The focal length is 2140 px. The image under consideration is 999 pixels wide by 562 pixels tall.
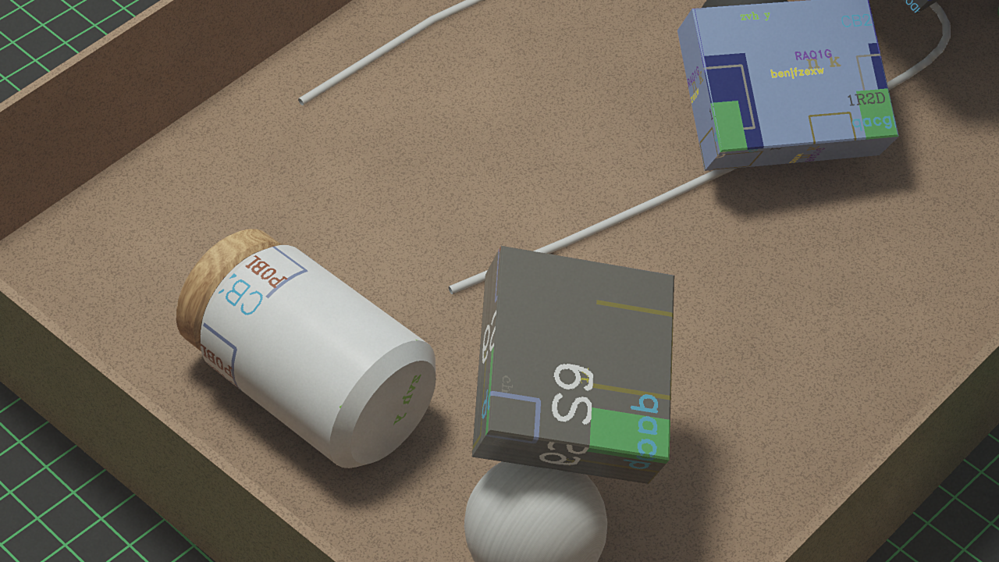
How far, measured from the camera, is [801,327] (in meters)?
0.96

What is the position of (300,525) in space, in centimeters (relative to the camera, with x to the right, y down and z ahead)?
(-7.4, 9.1, 79.5)

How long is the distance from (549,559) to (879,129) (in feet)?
0.94

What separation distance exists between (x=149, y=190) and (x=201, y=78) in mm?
66

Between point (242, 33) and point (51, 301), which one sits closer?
point (51, 301)

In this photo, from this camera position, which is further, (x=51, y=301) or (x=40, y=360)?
(x=51, y=301)

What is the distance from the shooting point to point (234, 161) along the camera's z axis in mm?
1020

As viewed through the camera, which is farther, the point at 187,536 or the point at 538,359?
the point at 187,536

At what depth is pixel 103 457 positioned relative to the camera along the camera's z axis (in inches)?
35.29

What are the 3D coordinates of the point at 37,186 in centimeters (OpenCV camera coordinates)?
(-21.2, -4.3, 98.4)

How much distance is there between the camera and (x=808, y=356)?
94.5 centimetres

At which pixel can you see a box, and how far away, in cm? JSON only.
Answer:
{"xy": [786, 83], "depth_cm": 98.3}

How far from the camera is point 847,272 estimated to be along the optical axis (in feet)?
3.21

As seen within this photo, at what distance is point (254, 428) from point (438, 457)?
8.0 cm

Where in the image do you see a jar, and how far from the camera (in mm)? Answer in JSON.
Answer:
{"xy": [307, 347], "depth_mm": 869}

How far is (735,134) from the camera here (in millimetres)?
971

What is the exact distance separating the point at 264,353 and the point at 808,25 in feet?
1.00

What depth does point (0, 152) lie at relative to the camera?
3.123 feet

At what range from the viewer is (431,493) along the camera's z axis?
0.89m
